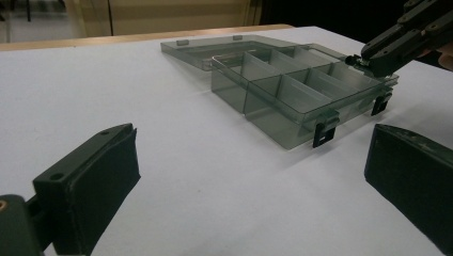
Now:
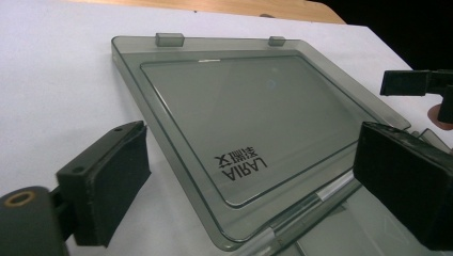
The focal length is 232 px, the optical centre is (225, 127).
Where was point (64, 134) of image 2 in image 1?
[150, 66]
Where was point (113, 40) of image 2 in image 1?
[161, 43]
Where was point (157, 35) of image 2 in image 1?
[177, 41]
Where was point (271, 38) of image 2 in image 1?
[234, 36]
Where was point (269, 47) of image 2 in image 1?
[234, 41]
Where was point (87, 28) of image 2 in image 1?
[149, 45]
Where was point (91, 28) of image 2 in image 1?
[150, 44]
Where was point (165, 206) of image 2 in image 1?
[188, 78]
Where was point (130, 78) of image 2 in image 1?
[169, 50]
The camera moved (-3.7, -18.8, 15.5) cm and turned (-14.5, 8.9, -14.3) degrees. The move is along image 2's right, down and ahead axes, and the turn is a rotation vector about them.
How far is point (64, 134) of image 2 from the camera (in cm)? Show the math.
Match in image 1: (150, 66)
Lens distortion: small
With the camera's turn undone = (150, 66) rotated by (14.5, -8.9, 14.3) degrees = (125, -35)
Parallax in y = -35 - 134 = -169 px
Pixels from centre = -35 - 127 = -162 px
Depth = (focal length × move down - pixels from centre × move ahead) / parallax = (232 × (-18.8) - (-162) × 15.5) / (-169) = (-4361.6 - (-2511)) / (-169) = -1850.6 / (-169) = 11.0 cm
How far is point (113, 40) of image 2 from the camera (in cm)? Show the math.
Match in image 1: (161, 43)
Lens distortion: small
With the camera's turn undone = (161, 43) rotated by (14.5, -8.9, 14.3) degrees = (144, -61)
Parallax in y = -61 - 40 = -101 px
Pixels from centre = -61 - 127 = -188 px
Depth = (focal length × move down - pixels from centre × move ahead) / parallax = (232 × (-18.8) - (-188) × 15.5) / (-101) = (-4361.6 - (-2914)) / (-101) = -1447.6 / (-101) = 14.3 cm
